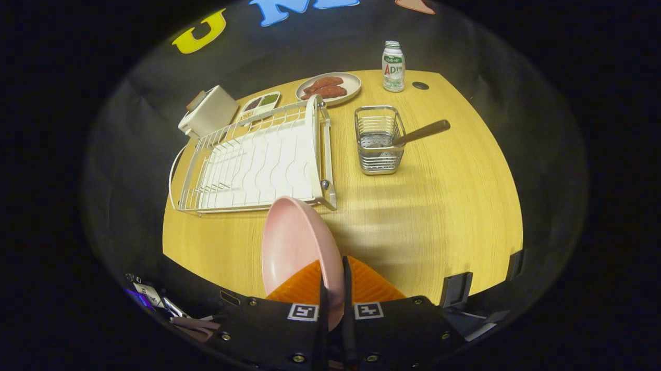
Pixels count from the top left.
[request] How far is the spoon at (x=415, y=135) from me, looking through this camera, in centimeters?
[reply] approximately 18.0 cm
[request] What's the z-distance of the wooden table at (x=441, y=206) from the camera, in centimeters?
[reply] approximately 25.3 cm
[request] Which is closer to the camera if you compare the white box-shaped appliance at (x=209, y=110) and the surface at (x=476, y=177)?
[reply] the surface at (x=476, y=177)
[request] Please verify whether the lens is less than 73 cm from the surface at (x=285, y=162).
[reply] yes
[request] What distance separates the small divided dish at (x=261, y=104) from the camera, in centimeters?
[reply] approximately 48.3 cm
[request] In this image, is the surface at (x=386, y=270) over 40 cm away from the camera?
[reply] no
